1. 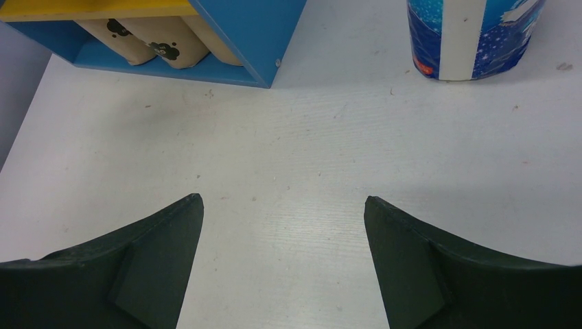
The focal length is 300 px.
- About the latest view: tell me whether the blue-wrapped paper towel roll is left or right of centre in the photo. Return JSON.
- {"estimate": "right"}
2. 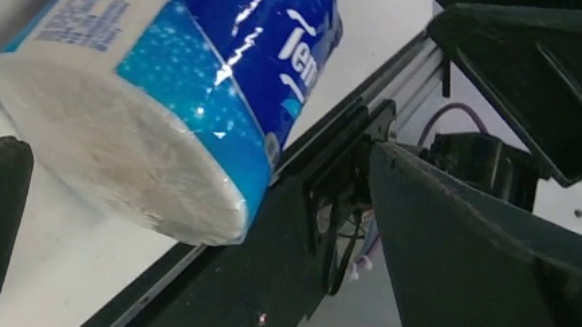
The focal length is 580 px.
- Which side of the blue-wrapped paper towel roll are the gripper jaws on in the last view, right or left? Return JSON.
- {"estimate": "right"}
